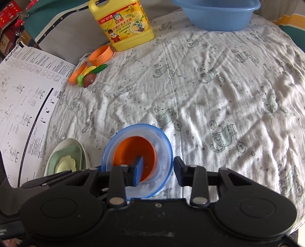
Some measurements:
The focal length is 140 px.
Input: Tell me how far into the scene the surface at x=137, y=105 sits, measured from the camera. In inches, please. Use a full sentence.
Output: By my estimate, the surface at x=137, y=105 is 10.9 in from the camera.
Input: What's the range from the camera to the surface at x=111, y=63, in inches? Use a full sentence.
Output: The camera sees the surface at x=111, y=63 at a depth of 16.0 in.
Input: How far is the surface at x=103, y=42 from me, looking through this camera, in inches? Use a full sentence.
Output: Relative to the camera, the surface at x=103, y=42 sits at a depth of 21.3 in.
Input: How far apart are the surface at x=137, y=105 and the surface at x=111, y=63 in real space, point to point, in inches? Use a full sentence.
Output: A string stretched from the surface at x=137, y=105 to the surface at x=111, y=63 would measure 9.1 in.
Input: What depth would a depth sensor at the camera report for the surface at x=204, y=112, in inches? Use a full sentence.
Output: The surface at x=204, y=112 lies at roughly 8.6 in from the camera.
